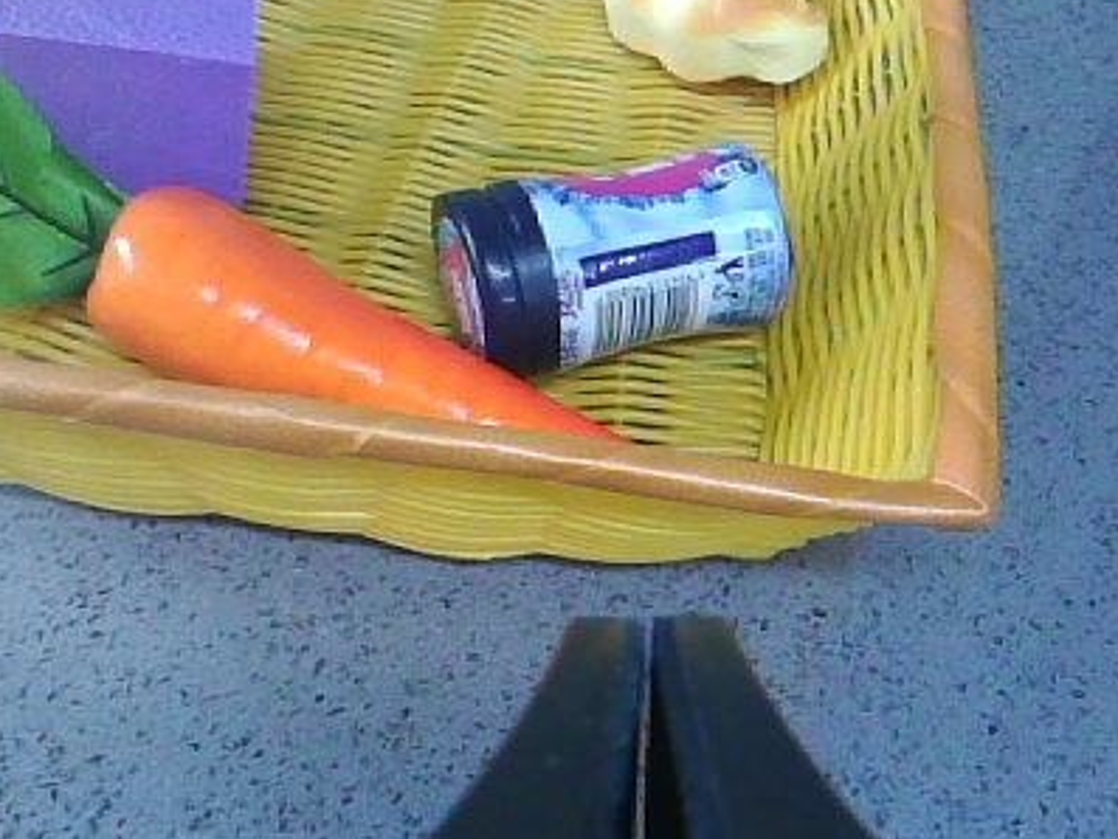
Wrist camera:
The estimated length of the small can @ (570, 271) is 8.2 cm.
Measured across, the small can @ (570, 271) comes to 4.1 cm.
